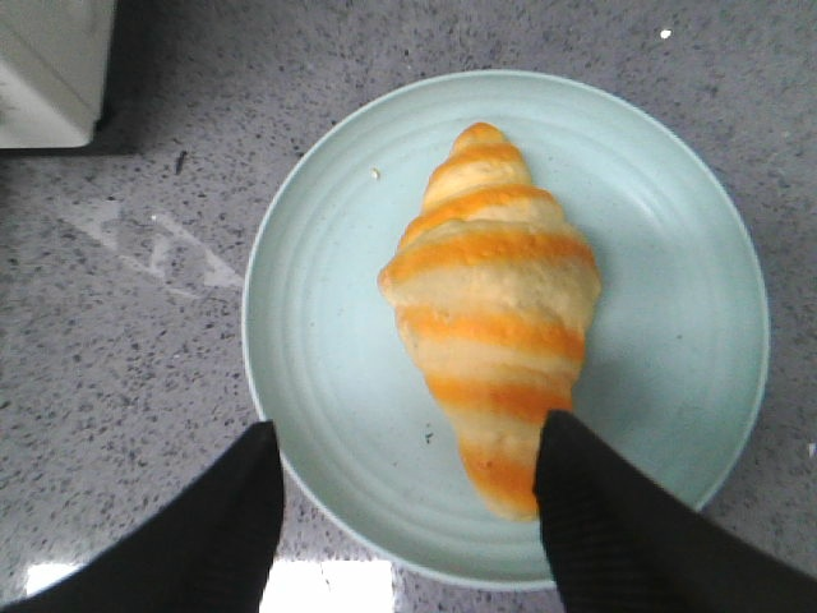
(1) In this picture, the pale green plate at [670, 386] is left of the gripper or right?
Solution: right
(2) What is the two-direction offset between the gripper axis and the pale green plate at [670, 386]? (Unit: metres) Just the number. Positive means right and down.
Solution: 0.106, 0.054
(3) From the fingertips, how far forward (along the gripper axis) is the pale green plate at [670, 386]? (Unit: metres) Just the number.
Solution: 0.126
